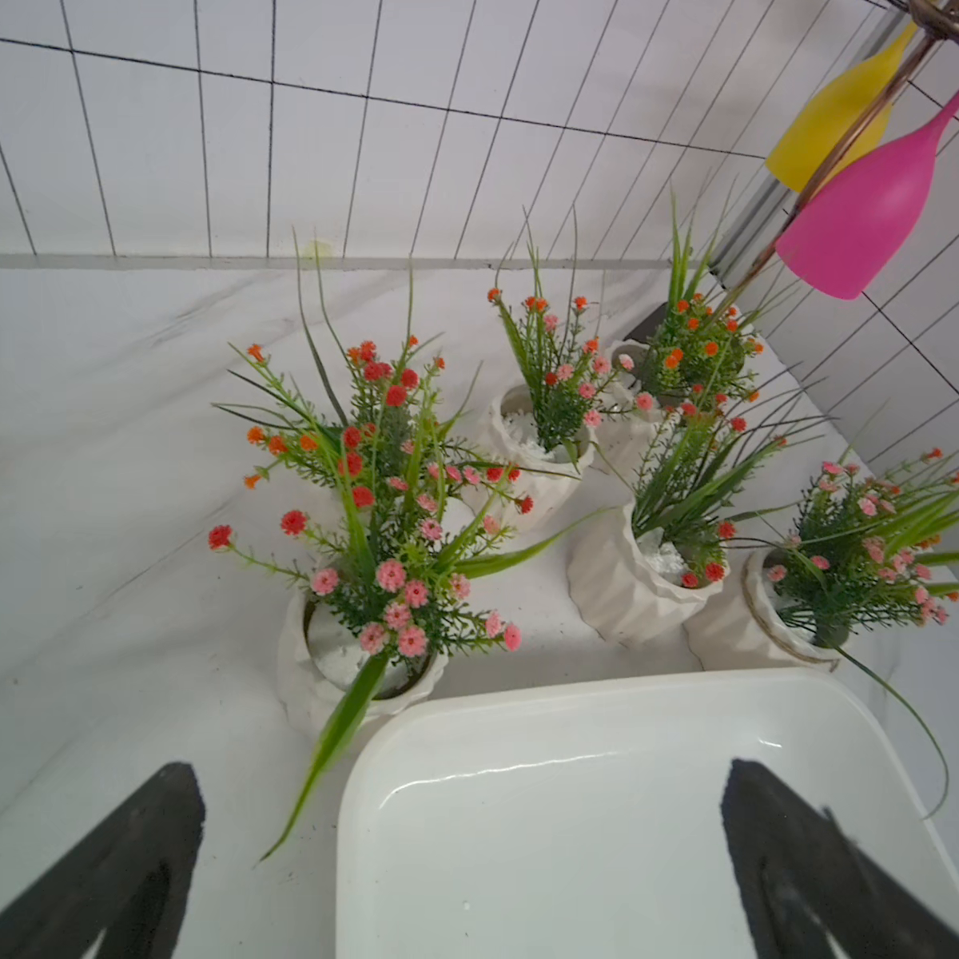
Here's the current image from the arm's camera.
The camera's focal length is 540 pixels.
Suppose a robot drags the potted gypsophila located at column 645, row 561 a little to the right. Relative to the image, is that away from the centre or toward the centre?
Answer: away from the centre
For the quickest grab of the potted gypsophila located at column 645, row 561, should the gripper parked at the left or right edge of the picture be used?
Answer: right
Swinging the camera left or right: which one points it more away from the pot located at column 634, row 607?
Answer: left
